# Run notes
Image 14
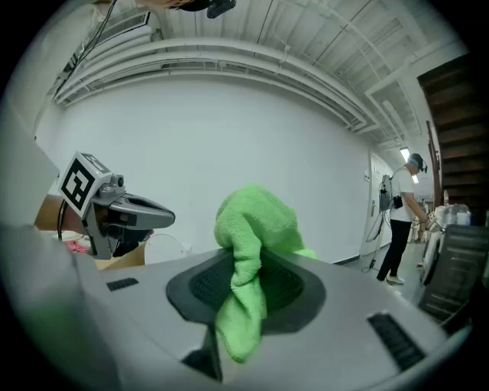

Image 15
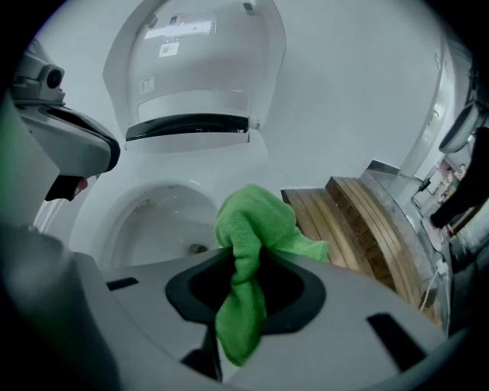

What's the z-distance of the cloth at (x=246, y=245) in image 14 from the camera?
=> 92 millimetres
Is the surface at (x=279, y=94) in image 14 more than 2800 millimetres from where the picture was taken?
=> no
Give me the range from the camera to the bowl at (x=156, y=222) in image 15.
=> 298 millimetres
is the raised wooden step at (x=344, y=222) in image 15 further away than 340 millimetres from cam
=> yes
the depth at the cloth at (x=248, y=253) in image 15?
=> 91 millimetres
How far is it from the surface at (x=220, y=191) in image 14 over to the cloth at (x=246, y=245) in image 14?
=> 964 millimetres
